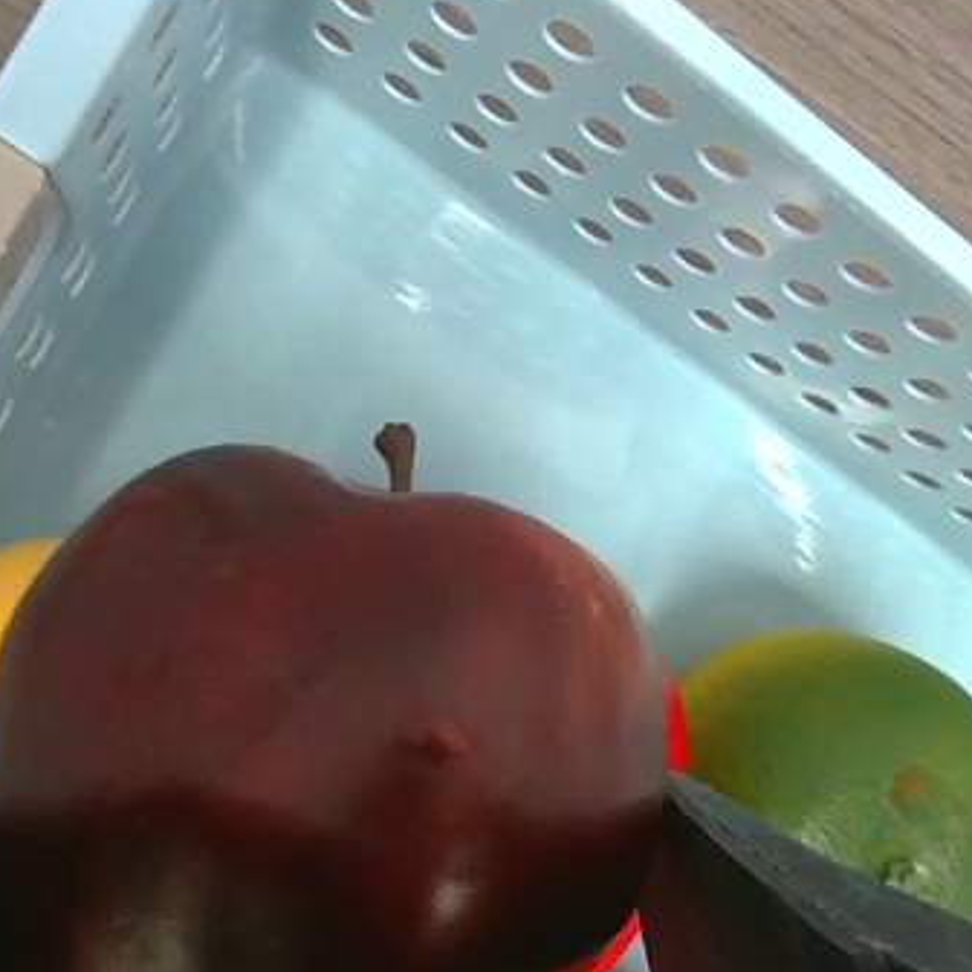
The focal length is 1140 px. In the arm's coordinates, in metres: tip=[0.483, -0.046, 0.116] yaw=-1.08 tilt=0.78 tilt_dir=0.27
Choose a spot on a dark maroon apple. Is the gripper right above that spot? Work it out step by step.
Dark maroon apple: at (316, 770)
Where the gripper would land: (322, 787)
Offset right in the image ≈ -0.010 m
Offset up in the image ≈ 0.013 m
Image right, in the arm's axes = (cos(yaw), sin(yaw)) = (cos(-1.08), sin(-1.08)) = (0.471, -0.882)
Image up, in the arm's axes = (-sin(yaw), cos(yaw)) = (0.882, 0.471)
Move = offset right * image right + offset up * image up = -0.010 * (0.471, -0.882) + 0.013 * (0.882, 0.471) = (0.007, 0.015) m
Target = tip + move = (0.483, -0.046) + (0.007, 0.015) = (0.490, -0.031) m
Length of the move = sqrt(0.007^2 + 0.015^2) = 0.017 m
Lined up (within 0.02 m)? 0.017 < 0.02, so yes
